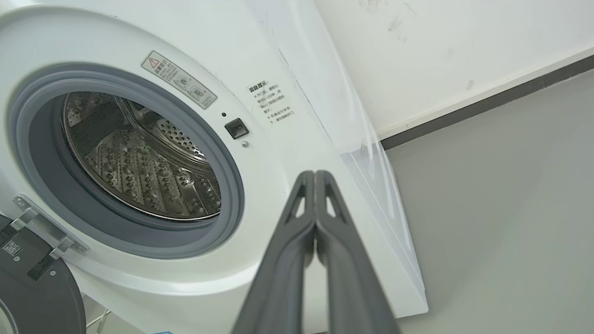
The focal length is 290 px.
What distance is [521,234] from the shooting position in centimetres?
55.9

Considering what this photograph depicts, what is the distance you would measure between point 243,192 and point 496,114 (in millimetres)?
838

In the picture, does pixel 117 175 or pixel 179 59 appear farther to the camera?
pixel 117 175

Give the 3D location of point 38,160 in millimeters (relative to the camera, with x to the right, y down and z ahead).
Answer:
(-392, -10, 452)

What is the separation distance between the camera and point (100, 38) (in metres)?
0.32

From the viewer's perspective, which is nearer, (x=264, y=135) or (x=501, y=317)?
(x=264, y=135)

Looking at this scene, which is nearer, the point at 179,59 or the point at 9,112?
the point at 179,59

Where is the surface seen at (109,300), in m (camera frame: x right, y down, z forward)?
(-0.385, 0.274, 0.613)

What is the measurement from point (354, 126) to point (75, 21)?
42.1cm

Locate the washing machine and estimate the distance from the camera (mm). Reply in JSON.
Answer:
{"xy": [110, 41], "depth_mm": 319}

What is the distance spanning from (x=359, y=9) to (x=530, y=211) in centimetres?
65.6

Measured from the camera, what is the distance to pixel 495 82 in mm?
835

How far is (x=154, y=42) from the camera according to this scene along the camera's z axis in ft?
1.03

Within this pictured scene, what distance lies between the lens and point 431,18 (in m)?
0.78

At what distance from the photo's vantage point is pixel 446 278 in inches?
22.77

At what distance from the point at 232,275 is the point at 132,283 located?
20.5 cm

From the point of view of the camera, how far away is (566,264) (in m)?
0.48

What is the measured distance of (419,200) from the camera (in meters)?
0.78
